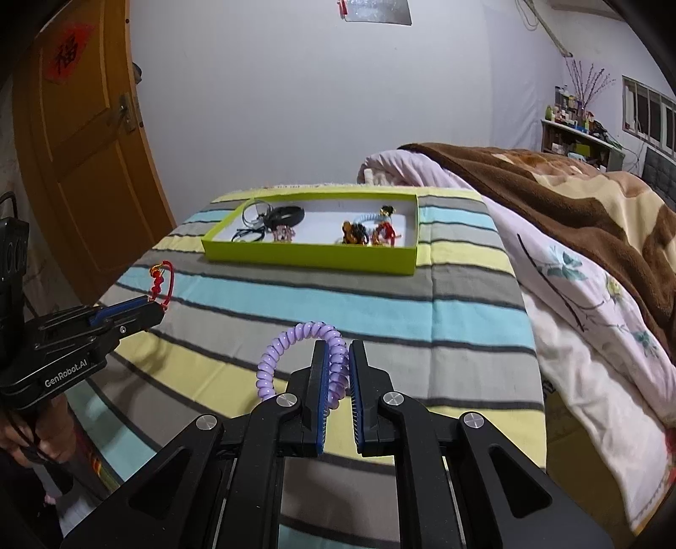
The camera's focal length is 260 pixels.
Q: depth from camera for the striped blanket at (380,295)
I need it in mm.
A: 247 mm
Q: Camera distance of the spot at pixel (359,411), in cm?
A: 7.4 cm
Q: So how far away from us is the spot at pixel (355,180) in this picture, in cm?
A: 141.3 cm
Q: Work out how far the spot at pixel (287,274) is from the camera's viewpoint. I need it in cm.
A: 29.0 cm
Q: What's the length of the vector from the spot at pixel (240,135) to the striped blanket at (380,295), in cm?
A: 126.4 cm
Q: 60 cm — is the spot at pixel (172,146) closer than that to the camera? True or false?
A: false
